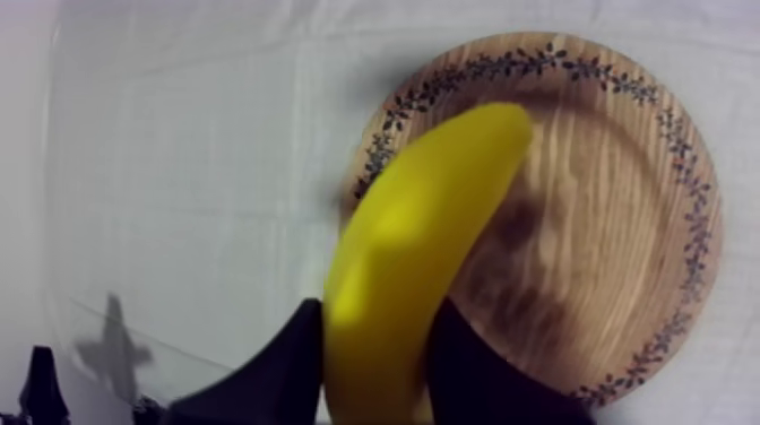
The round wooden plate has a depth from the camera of 31 cm.
